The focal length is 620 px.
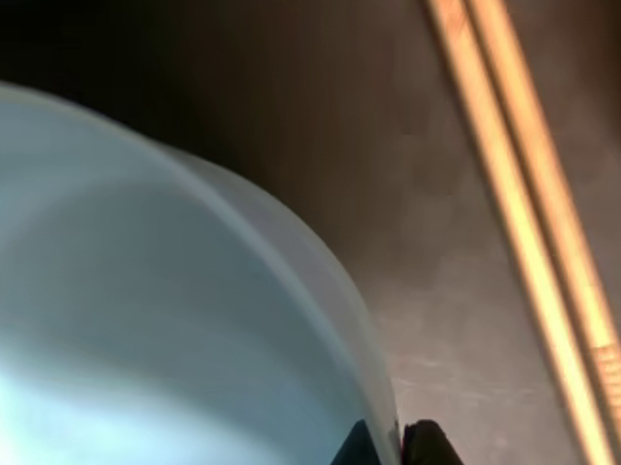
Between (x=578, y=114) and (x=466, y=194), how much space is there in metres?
0.038

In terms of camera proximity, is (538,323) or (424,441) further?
(538,323)

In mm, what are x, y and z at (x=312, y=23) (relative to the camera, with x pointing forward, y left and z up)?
(150, -1, 50)

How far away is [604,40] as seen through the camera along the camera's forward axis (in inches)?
6.10

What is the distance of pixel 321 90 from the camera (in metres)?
0.151

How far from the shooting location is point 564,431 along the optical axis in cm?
16.5

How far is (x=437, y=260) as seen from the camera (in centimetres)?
15.8

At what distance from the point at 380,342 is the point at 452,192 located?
0.043 metres

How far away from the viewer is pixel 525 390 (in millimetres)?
163

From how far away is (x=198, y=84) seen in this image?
14.9cm

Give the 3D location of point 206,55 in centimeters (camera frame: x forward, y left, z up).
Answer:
(14.9, 2.4, 4.1)

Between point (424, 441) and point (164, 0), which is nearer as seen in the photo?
point (424, 441)

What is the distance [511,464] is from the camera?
165mm

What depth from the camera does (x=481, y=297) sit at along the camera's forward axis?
0.525ft

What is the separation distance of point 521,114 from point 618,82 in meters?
0.030

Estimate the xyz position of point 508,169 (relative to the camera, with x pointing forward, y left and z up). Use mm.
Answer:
(155, -51, 16)

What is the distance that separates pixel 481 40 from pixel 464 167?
0.105ft

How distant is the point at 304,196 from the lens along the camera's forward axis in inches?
6.04

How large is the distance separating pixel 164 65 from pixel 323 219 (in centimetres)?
5.2

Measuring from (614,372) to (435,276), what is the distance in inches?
2.37

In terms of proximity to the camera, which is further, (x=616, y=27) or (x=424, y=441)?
(x=616, y=27)
